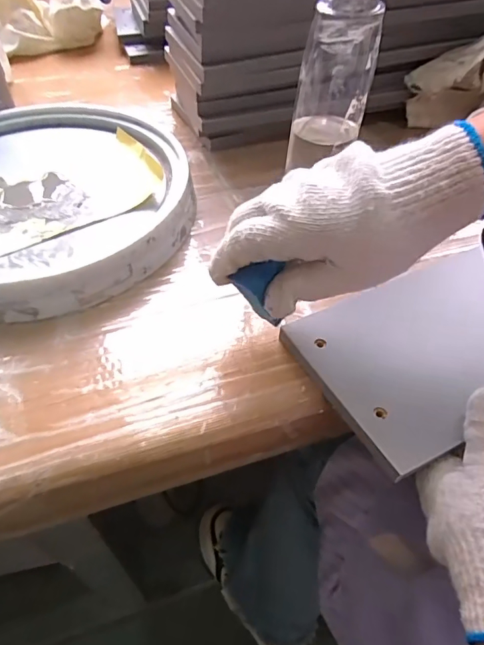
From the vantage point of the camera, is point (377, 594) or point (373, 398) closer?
point (373, 398)

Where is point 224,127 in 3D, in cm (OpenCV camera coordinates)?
(-2.3, -21.4, 51.7)

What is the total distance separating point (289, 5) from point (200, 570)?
2.688ft

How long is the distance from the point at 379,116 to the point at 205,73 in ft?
0.731

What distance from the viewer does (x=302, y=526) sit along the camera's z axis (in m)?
0.446

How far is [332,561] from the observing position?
14.51 inches

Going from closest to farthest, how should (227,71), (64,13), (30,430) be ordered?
(30,430) < (227,71) < (64,13)

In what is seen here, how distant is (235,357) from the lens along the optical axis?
322mm

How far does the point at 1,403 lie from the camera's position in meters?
0.284

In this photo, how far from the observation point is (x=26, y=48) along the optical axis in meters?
0.708

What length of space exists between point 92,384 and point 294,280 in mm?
153

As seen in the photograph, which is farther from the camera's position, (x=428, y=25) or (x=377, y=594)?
(x=428, y=25)

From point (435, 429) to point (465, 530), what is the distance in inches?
2.44

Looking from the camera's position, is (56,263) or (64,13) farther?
(64,13)

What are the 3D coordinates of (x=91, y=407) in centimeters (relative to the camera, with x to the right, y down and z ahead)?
(-10.1, 5.7, 28.5)

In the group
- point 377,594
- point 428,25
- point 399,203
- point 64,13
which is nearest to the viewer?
point 399,203

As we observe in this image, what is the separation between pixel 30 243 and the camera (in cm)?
37.3

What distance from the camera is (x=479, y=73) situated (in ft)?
1.727

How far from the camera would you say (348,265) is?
255 mm

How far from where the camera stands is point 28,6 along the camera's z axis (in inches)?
29.34

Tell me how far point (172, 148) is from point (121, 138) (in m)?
0.060

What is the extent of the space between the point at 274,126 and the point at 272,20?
10.0 cm

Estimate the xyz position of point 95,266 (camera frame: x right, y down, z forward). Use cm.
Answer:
(-11.5, -4.2, 34.2)
